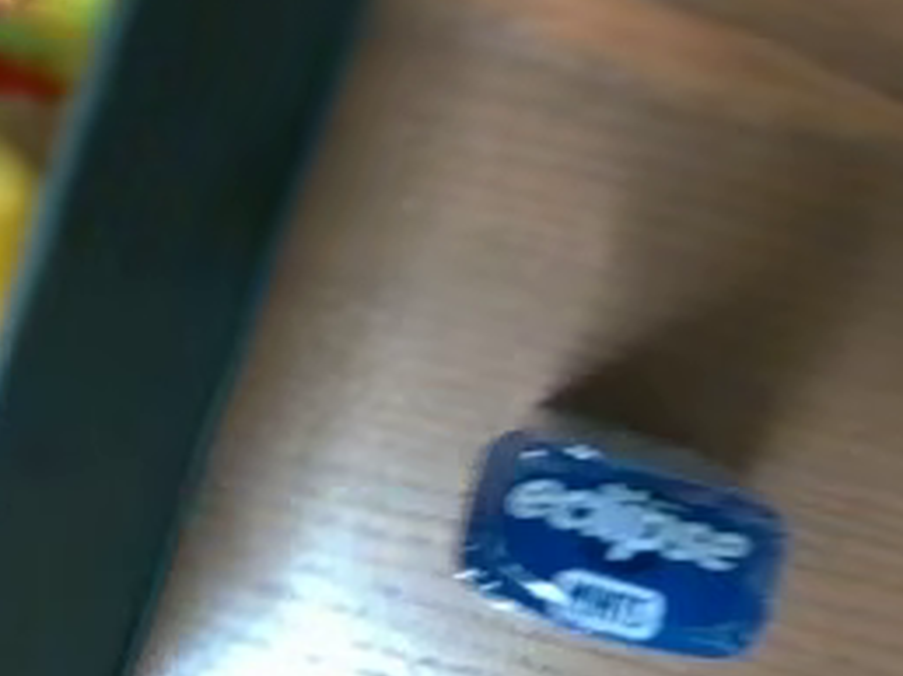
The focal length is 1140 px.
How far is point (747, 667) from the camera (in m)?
0.221
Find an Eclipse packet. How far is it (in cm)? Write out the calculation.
Location: (621, 548)
Endpoints: (471, 501), (776, 577)
Span in the image = √((776 - 471)² + (577 - 501)²) = 314 px
Real span ≈ 4.0 cm
Distance = focal length · real span / span in the image = 1140 · 4.0 / 314 = 14.5 cm
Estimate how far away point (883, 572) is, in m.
0.220
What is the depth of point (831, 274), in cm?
21.6
